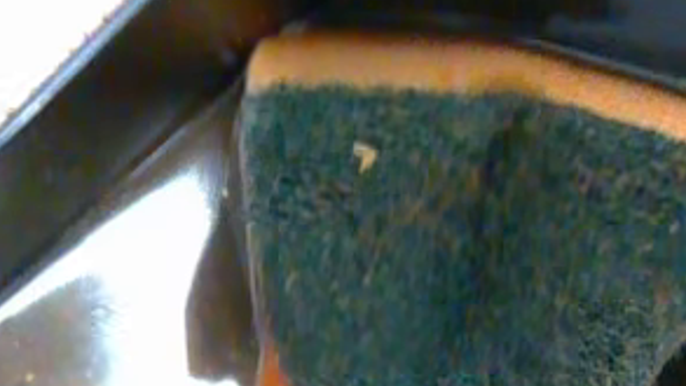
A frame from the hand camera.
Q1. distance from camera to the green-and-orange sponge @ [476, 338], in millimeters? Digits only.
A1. 80

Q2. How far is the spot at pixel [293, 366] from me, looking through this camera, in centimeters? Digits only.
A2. 8.0

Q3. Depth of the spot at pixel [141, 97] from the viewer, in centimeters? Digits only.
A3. 8.4

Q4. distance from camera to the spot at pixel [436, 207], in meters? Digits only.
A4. 0.076

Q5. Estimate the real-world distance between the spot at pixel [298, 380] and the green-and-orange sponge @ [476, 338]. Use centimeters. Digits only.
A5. 1.9

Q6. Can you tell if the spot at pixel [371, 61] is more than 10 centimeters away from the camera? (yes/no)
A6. no

